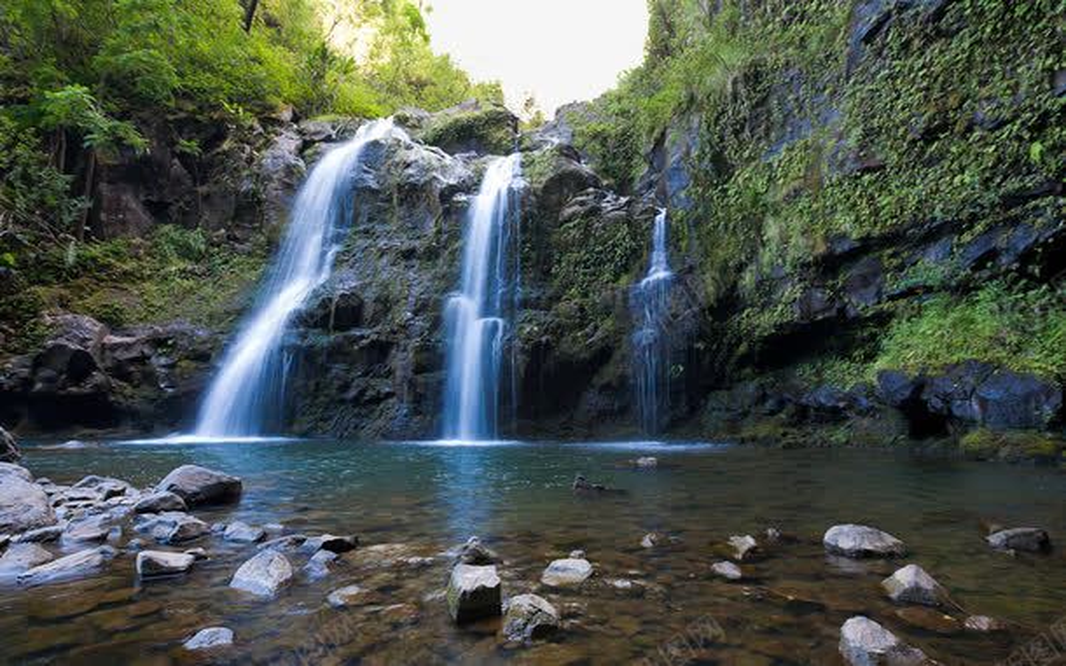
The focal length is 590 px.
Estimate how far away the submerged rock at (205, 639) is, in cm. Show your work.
Edge pixels: (184, 642), (234, 634)
Real span ≈ 23.7 cm
Span in pixels = √((234 − 184)² + (642 − 634)²) = 51 px
Depth = focal length × real span / span in pixels = 590 × 23.7 / 51 = 274.2 cm
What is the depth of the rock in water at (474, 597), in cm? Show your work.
Edge pixels: (471, 564), (471, 623)
Real span ≈ 30.1 cm
Span in pixels = 623 − 564 = 59 px
Depth = focal length × real span / span in pixels = 590 × 30.1 / 59 = 301.0 cm
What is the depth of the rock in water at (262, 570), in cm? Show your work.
Edge pixels: (233, 573), (293, 573)
Real span ≈ 35.5 cm
Span in pixels = 293 − 233 = 60 px
Depth = focal length × real span / span in pixels = 590 × 35.5 / 60 = 349.1 cm
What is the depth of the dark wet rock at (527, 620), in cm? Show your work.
Edge pixels: (502, 617), (560, 617)
Real span ≈ 28.1 cm
Span in pixels = 560 − 502 = 58 px
Depth = focal length × real span / span in pixels = 590 × 28.1 / 58 = 285.8 cm
